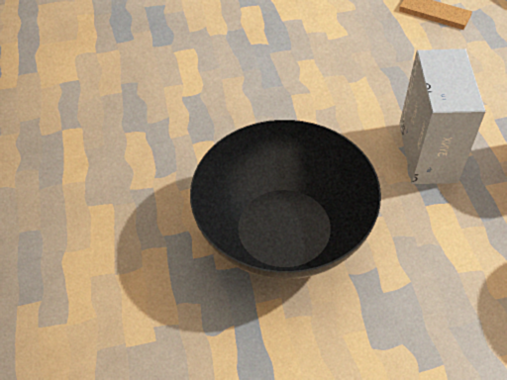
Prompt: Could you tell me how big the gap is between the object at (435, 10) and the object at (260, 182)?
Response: ~26.4 centimetres

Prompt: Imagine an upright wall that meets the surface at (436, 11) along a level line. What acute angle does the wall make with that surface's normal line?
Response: ~2 degrees

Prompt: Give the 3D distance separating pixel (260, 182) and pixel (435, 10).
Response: ~32.3 centimetres

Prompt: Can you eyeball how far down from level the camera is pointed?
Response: ~53 degrees

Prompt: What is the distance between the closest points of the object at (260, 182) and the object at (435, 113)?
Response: ~5.2 centimetres

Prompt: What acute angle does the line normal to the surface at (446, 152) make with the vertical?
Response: ~90 degrees

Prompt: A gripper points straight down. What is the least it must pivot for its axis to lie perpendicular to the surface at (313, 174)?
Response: ~48 degrees

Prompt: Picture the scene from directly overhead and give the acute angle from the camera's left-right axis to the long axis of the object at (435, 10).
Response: ~28 degrees

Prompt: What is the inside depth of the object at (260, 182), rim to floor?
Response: ~5.6 centimetres

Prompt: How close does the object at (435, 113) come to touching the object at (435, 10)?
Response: ~15.1 centimetres

